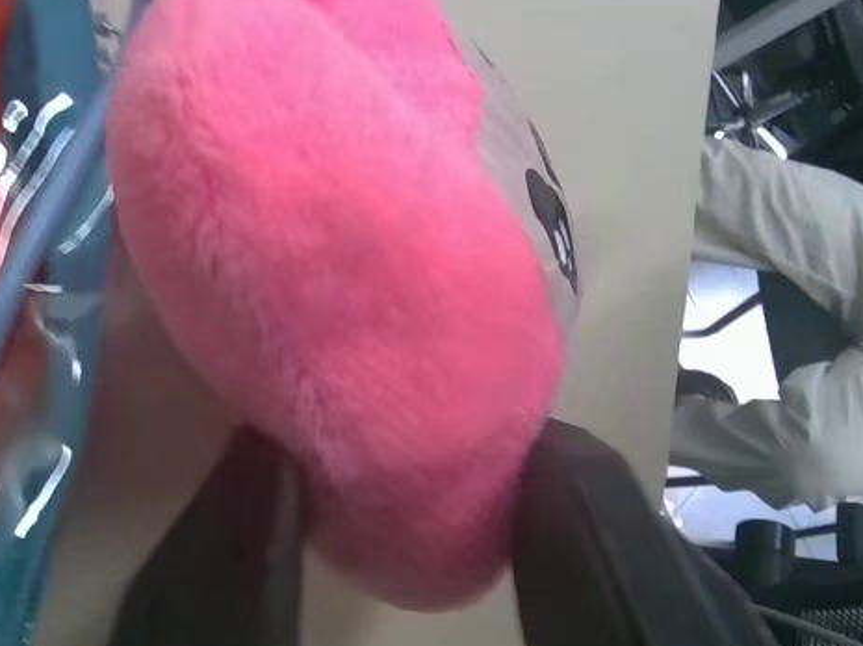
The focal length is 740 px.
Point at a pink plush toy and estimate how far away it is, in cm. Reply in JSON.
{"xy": [344, 286], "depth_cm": 7.2}
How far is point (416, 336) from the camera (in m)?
0.073
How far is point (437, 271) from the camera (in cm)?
7.3
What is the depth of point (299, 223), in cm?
7.0
